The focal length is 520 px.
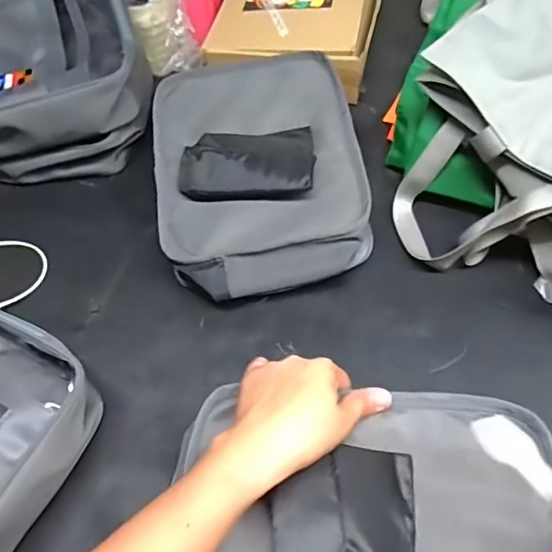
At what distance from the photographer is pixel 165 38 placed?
721 mm

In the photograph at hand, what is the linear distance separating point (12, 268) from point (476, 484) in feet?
1.689

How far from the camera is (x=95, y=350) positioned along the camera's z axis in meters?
0.517

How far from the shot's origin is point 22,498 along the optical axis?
1.256ft

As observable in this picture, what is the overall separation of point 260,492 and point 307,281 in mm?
245

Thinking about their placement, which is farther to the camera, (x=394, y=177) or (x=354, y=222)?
(x=394, y=177)

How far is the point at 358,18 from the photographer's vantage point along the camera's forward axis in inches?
26.97

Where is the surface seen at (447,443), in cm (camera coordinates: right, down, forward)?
(12.6, 12.4, 38.3)

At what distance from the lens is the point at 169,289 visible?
55.9 centimetres

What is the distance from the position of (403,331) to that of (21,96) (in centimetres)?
48.7

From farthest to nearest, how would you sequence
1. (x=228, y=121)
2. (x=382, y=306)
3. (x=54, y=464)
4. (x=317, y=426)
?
(x=228, y=121) → (x=382, y=306) → (x=54, y=464) → (x=317, y=426)

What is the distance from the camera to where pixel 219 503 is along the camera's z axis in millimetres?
308

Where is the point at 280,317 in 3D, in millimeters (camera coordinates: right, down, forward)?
(4, 42, 529)

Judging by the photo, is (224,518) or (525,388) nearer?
(224,518)

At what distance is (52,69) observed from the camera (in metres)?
0.599

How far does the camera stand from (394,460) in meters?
0.379

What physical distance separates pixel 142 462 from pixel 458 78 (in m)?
0.449

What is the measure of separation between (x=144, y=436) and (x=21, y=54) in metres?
0.507

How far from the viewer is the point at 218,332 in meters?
0.528

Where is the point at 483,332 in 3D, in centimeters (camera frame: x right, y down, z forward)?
(20.0, 5.4, 50.2)

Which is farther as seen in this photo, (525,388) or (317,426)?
(525,388)

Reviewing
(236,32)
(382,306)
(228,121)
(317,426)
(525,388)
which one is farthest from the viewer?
(236,32)

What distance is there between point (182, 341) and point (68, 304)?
0.134 m
